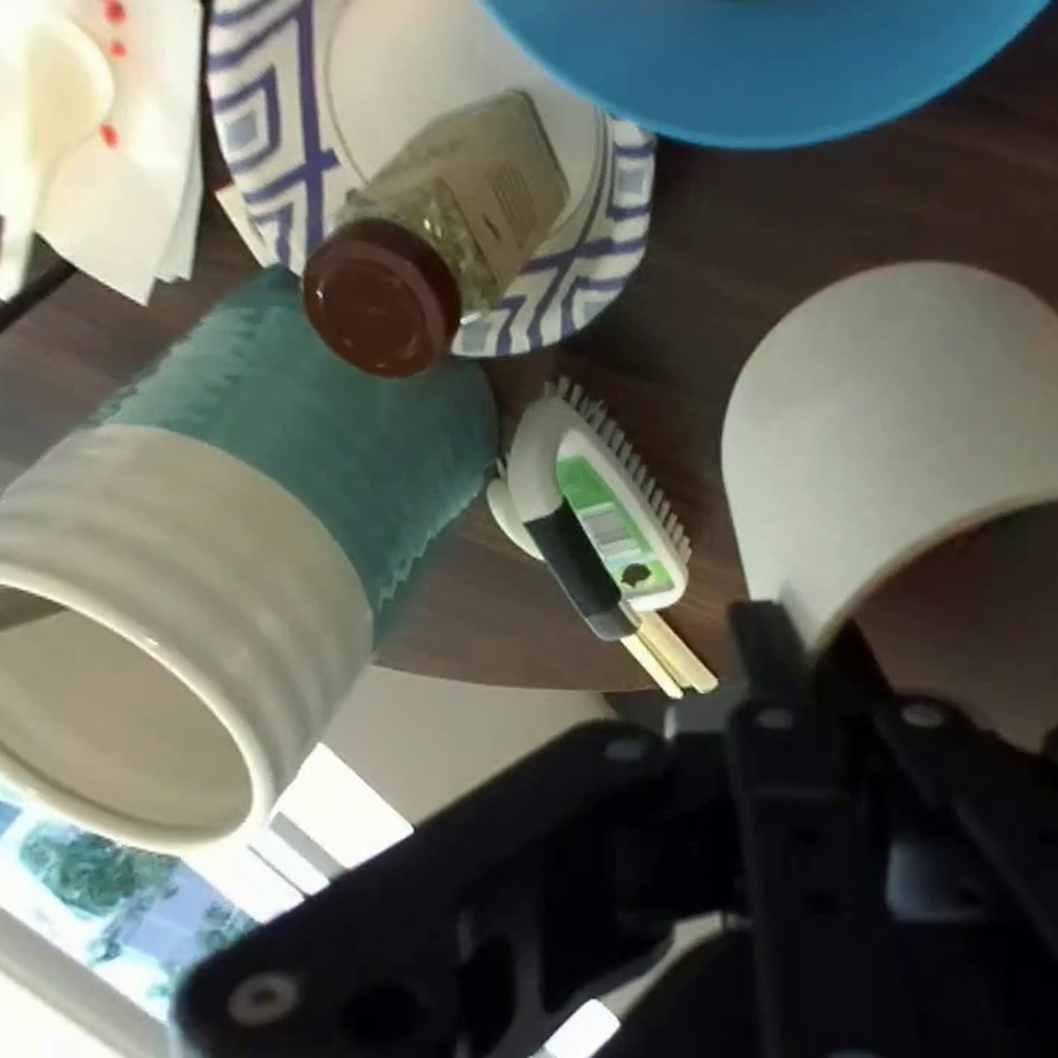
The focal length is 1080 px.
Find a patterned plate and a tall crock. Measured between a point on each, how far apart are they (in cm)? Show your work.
Patterned plate: pixel (276, 140), depth: about 37.4 cm
Tall crock: pixel (240, 515), depth: about 33.6 cm
Difference in the image plane: about 13.1 cm
Depth difference = 37.4 - 33.6 = 3.8 cm
Distance = sqrt(difference in the image plane^2 + depth difference^2) = sqrt(13.1^2 + 3.8^2) = 13.6 cm
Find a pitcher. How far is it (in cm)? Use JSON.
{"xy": [902, 409], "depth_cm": 16.6}
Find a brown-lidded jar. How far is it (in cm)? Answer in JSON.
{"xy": [454, 222], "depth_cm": 31.8}
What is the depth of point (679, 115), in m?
0.294
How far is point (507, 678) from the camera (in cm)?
58.1
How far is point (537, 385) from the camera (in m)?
0.449
